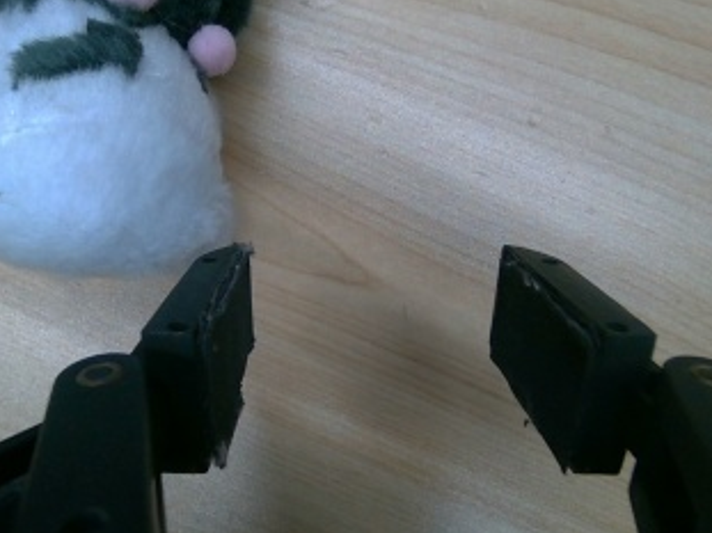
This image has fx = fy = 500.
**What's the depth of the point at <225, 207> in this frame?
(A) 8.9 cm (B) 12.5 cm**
A

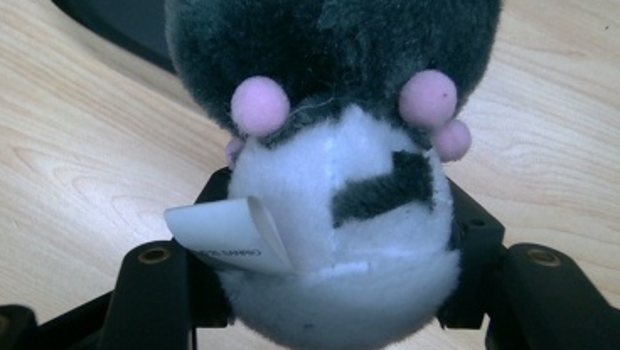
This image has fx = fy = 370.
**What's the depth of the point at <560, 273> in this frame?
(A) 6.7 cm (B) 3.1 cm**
A

